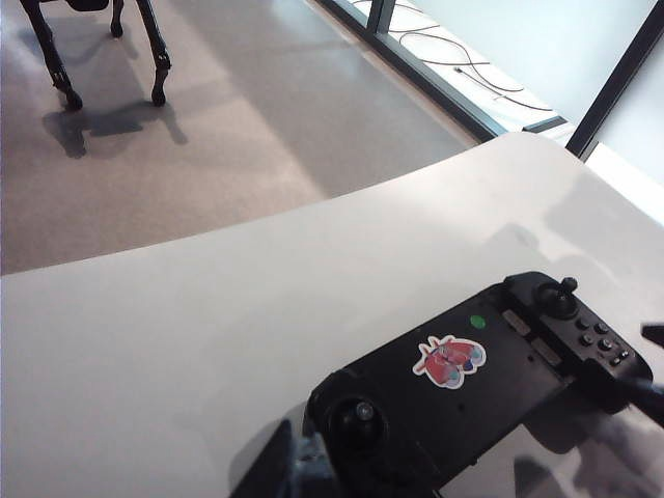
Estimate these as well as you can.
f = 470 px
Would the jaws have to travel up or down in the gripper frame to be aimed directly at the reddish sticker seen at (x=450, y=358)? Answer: down
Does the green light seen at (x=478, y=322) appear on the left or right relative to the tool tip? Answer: right
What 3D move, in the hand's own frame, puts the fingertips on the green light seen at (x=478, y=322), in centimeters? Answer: 10.1 centimetres to the right, 11.9 centimetres down, 19.3 centimetres forward
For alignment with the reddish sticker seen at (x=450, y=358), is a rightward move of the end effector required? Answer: yes
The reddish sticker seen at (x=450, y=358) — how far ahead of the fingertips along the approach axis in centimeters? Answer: 16.3 centimetres
